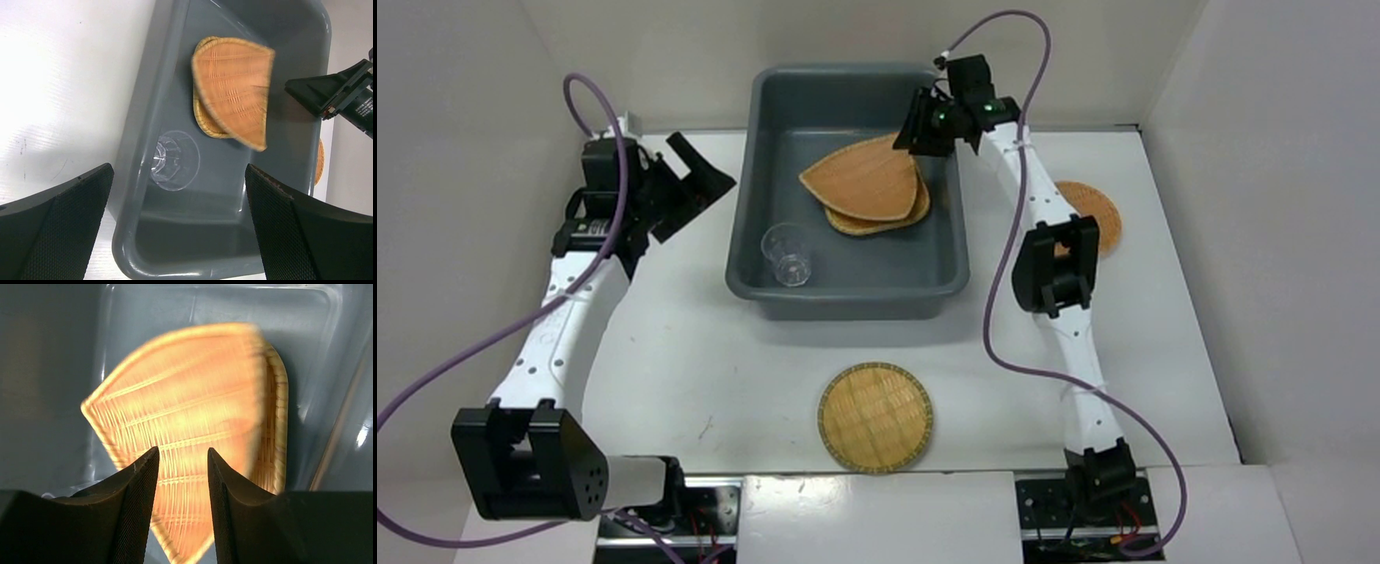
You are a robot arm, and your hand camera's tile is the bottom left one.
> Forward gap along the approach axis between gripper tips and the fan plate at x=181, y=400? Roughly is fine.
3 in.
